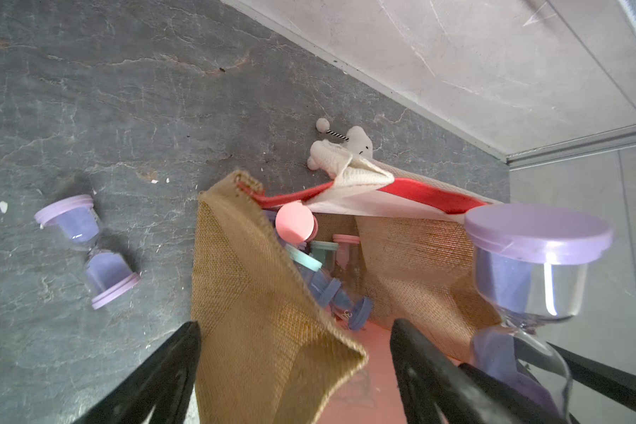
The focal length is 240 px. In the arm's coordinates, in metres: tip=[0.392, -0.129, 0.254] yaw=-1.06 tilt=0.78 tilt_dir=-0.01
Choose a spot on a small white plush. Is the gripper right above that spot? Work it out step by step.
Small white plush: at (358, 142)
Where the gripper would land: (214, 278)
Offset right in the picture: about 0.204 m
Offset up in the picture: about 0.193 m
Picture right, in the arm's axes = (cos(yaw), sin(yaw)) = (cos(-1.06), sin(-1.06)) = (0.489, -0.872)
Picture up, in the arm's axes = (-sin(yaw), cos(yaw)) = (0.872, 0.489)
Move = offset right * picture right + offset up * picture up = 0.204 * (0.489, -0.872) + 0.193 * (0.872, 0.489) = (0.268, -0.084) m
Target = tip + move = (0.392, -0.129) + (0.268, -0.084) = (0.660, -0.213) m
Distance to move = sqrt(0.268^2 + (-0.084)^2) = 0.281 m
Lined up (within 0.02 m)? 0.281 >= 0.02, so no
